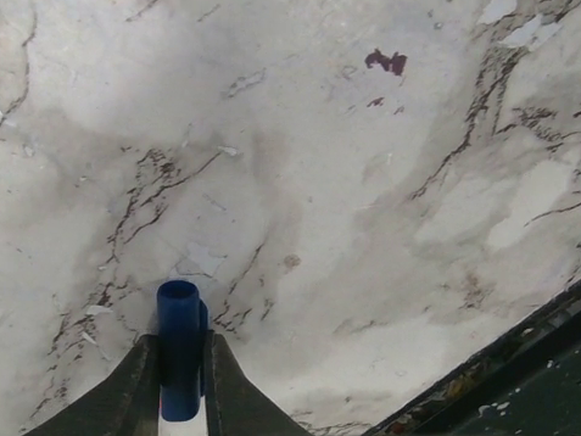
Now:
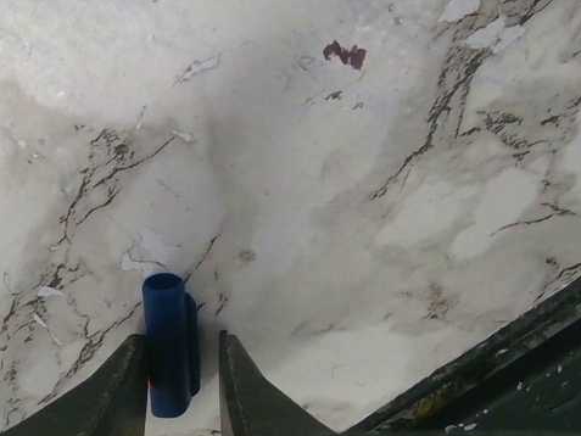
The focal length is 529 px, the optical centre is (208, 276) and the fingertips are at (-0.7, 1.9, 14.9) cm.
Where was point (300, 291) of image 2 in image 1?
[342, 291]
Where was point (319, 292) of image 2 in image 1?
[361, 291]
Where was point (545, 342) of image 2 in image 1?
[570, 320]
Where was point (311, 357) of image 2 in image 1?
[353, 353]
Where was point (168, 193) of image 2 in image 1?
[214, 206]
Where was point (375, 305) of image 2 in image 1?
[415, 299]
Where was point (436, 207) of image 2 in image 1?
[474, 202]
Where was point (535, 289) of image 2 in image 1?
[566, 273]
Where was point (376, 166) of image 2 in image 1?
[416, 167]
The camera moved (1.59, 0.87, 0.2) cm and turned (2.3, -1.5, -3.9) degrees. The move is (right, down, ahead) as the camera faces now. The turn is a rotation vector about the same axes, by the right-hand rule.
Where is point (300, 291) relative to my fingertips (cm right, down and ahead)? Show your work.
Same point in image 1: (342, 291)
Lens distortion: small
Corrected for the turn = (342, 291) rotated by (-2.3, 1.5, 3.9) degrees = (355, 322)
Shift in x = 355 - 300 = 55 px
Pixels from centre = 355 - 208 = 147 px
Depth = (focal length * move right - pixels from centre * move ahead) / shift = (529 * 1.59 - 147 * 0.2) / 55 = (841.11 - 29.4) / 55 = 811.71 / 55 = 14.8 cm
Right of the camera = (x - centre x) * depth / focal length = (300 - 208) * 14.8 / 529 = 2.6 cm
Down from the camera = (y - centre y) * depth / focal length = (291 - 276) * 14.8 / 529 = 0.4 cm
Offset = (right, down, depth) - fingertips = (2.6, 0.4, 14.8) - (-0.7, 1.9, 14.9) = (3.3, -1.5, -0.1) cm
Would closing now pinch that exact spot? maybe
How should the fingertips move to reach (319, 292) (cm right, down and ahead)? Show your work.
Same point in image 1: (361, 291)
Lens distortion: small
Corrected for the turn = (361, 291) rotated by (-2.3, 1.5, 3.9) degrees = (374, 323)
Shift in x = 374 - 319 = 55 px
Pixels from centre = 374 - 208 = 166 px
Depth = (focal length * move right - pixels from centre * move ahead) / shift = (529 * 1.59 - 166 * 0.2) / 55 = (841.11 - 33.2) / 55 = 807.91 / 55 = 14.7 cm
Right of the camera = (x - centre x) * depth / focal length = (319 - 208) * 14.7 / 529 = 3.1 cm
Down from the camera = (y - centre y) * depth / focal length = (292 - 276) * 14.7 / 529 = 0.4 cm
Offset = (right, down, depth) - fingertips = (3.1, 0.4, 14.7) - (-0.7, 1.9, 14.9) = (3.8, -1.5, -0.2) cm
Would closing now pinch that exact spot? maybe
